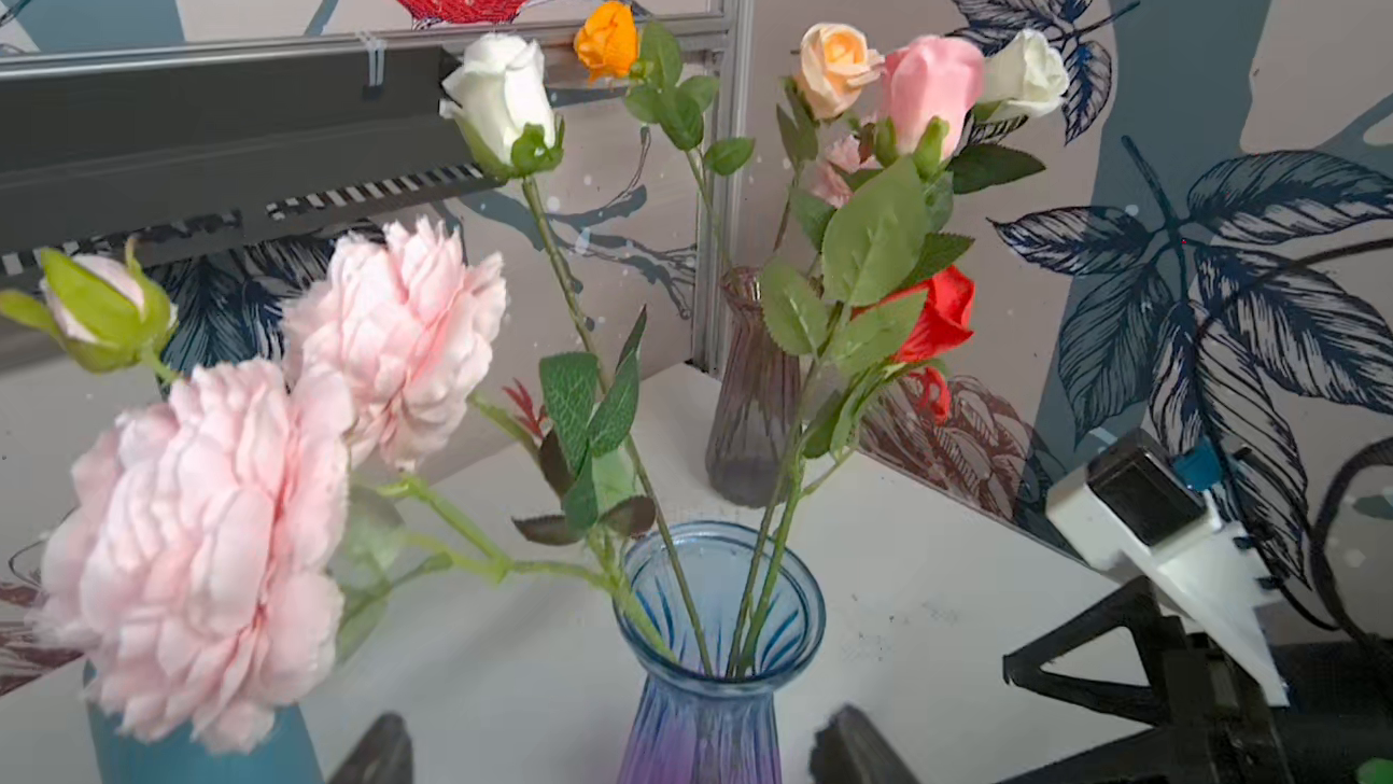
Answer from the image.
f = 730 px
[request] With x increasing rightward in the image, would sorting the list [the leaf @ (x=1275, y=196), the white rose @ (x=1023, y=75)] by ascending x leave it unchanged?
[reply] No
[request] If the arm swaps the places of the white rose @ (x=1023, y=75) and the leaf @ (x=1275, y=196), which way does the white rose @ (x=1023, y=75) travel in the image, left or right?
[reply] Right
